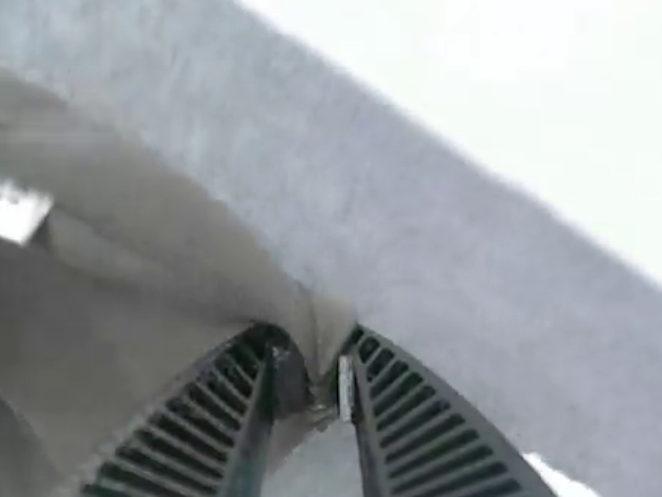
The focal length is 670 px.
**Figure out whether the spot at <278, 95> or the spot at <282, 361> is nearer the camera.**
The spot at <282, 361>, I think.

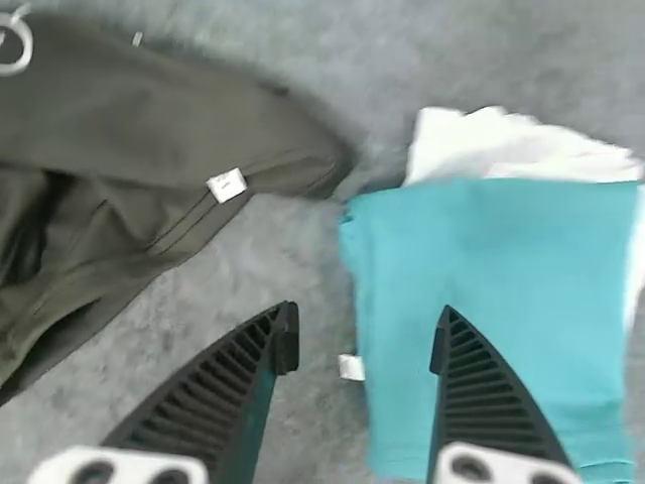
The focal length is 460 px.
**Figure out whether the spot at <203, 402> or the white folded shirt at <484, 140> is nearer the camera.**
The spot at <203, 402>, I think.

